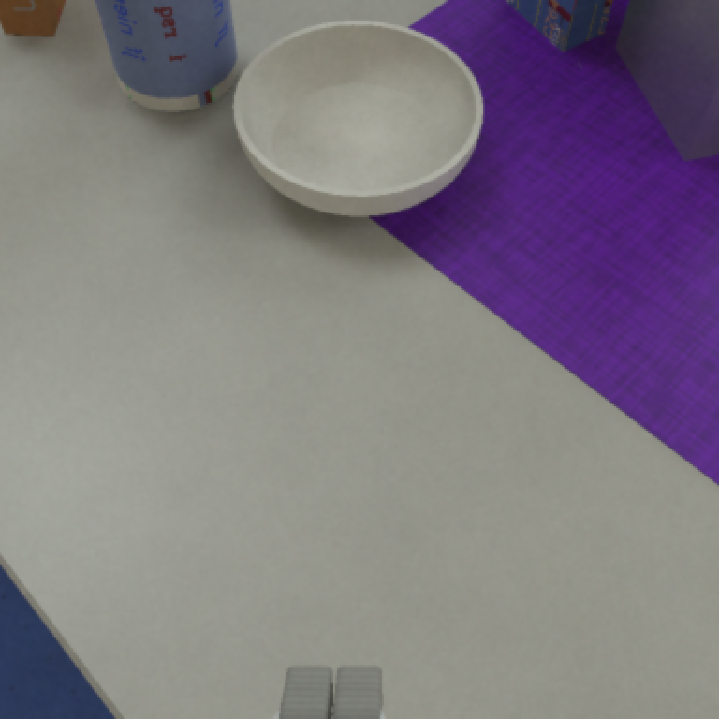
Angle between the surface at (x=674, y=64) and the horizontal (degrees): 90°
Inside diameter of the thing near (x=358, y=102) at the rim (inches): 4 inches
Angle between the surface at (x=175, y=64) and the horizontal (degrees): 90°
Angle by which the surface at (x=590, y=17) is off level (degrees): 90°
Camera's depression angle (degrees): 58°
